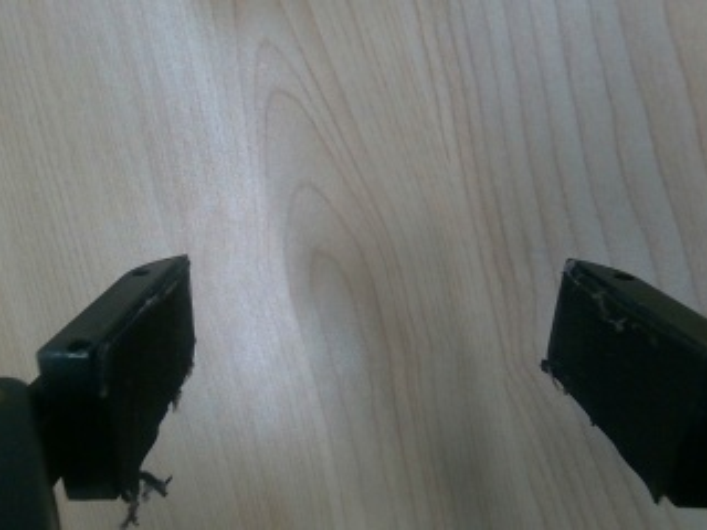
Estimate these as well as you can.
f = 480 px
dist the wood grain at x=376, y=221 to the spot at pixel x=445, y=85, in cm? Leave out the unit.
4.5
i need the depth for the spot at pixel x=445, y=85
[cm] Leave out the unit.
14.2
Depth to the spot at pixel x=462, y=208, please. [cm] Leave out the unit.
14.4
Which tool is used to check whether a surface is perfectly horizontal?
A spirit level
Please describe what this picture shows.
The picture shows two dark gripper fingers with frayed edges on either side of a bare, pale surface with a wood-grain pattern.
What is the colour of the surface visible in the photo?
The surface is a light beige colour.
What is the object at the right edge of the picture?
A black gripper finger
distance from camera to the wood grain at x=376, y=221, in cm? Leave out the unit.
14.5
